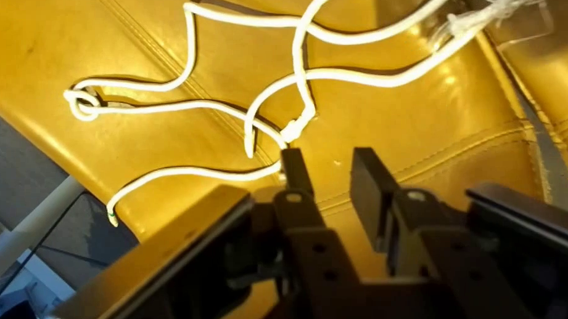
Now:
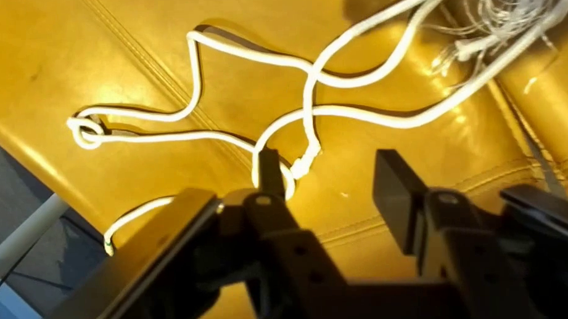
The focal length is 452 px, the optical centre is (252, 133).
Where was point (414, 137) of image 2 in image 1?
[403, 99]
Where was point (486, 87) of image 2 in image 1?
[476, 42]
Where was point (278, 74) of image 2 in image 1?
[268, 39]
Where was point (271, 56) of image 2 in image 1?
[257, 21]
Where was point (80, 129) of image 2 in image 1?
[77, 101]
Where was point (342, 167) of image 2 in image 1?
[334, 134]
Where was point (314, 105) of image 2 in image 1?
[307, 69]
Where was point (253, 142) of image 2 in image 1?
[244, 110]
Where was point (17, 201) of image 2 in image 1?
[43, 177]
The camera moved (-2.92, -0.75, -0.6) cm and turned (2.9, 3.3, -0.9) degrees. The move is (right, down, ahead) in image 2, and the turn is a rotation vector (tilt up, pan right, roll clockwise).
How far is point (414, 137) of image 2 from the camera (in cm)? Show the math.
Same point in image 1: (403, 99)
Lens distortion: small
Corrected for the turn = (403, 99) rotated by (-2.9, -3.3, 0.9) degrees = (375, 124)
Parallax in x = 375 - 414 = -39 px
Pixels from centre = 375 - 252 = 123 px
Depth = (focal length · move right - pixels from centre · move ahead) / parallax = (452 · (-2.92) - 123 · (-0.6)) / (-39) = (-1319.84 - (-73.8)) / (-39) = -1246.04 / (-39) = 31.9 cm
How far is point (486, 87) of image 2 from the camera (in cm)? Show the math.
Same point in image 1: (476, 42)
Lens distortion: small
Corrected for the turn = (476, 42) rotated by (-2.9, -3.3, 0.9) degrees = (444, 71)
Parallax in x = 444 - 486 = -42 px
Pixels from centre = 444 - 252 = 192 px
Depth = (focal length · move right - pixels from centre · move ahead) / parallax = (452 · (-2.92) - 192 · (-0.6)) / (-42) = (-1319.84 - (-115.2)) / (-42) = -1204.64 / (-42) = 28.7 cm
